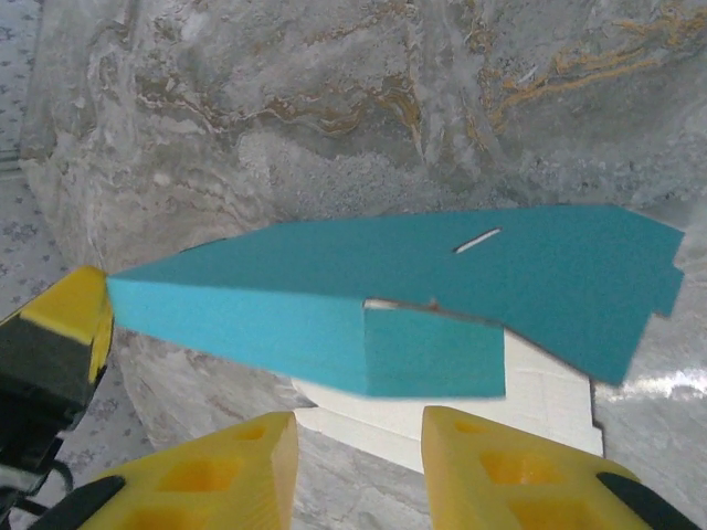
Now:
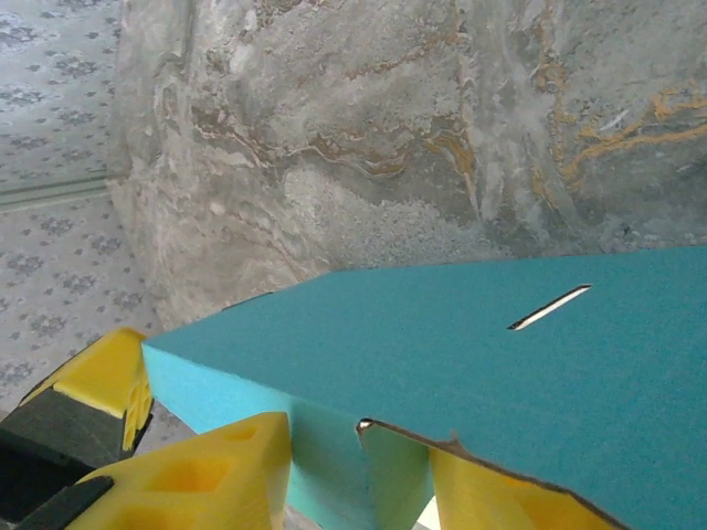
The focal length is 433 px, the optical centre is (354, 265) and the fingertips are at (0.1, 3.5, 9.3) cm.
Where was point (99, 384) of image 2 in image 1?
[67, 313]
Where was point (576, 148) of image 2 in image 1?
[501, 98]
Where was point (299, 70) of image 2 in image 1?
[257, 37]
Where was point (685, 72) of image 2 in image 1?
[576, 36]
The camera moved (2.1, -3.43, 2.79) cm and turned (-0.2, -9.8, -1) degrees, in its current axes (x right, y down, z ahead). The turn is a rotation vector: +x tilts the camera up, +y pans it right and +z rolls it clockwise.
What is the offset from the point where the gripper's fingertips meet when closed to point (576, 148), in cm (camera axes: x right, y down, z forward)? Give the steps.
Same point in image 1: (501, 98)
Lens distortion: small
Corrected for the turn = (501, 98) rotated by (0.2, 9.8, 1) degrees = (593, 87)
Parallax in y = 87 - 148 = -61 px
Pixels from centre = 87 - 265 = -178 px
Depth = (focal length * move down - pixels from centre * move ahead) / parallax = (433 * (-3.43) - (-178) * 2.79) / (-61) = (-1485.19 - (-496.62)) / (-61) = -988.57 / (-61) = 16.2 cm
Right of the camera = (x - centre x) * depth / focal length = (576 - 354) * 16.2 / 433 = 8.3 cm
Down from the camera = (y - centre y) * depth / focal length = (148 - 265) * 16.2 / 433 = -4.4 cm
From the fingertips = (right, down, depth) - fingertips = (8.3, -4.4, 16.2) - (0.1, 3.5, 9.3) = (8.2, -7.9, 6.9) cm
Between the fingers? no
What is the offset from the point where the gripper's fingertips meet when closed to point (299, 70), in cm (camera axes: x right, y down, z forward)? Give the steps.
Same point in image 1: (257, 37)
Lens distortion: small
Corrected for the turn = (257, 37) rotated by (0.2, 9.8, 1) degrees = (336, 39)
Parallax in x = 336 - 299 = 37 px
Pixels from centre = 336 - 354 = -18 px
Depth = (focal length * move right - pixels from centre * move ahead) / parallax = (433 * 2.1 - (-18) * 2.79) / 37 = (909.3 - (-50.22)) / 37 = 959.52 / 37 = 25.9 cm
Right of the camera = (x - centre x) * depth / focal length = (299 - 354) * 25.9 / 433 = -3.3 cm
Down from the camera = (y - centre y) * depth / focal length = (70 - 265) * 25.9 / 433 = -11.7 cm
From the fingertips = (right, down, depth) - fingertips = (-3.3, -11.7, 25.9) - (0.1, 3.5, 9.3) = (-3.4, -15.2, 16.6) cm
Between the fingers? no
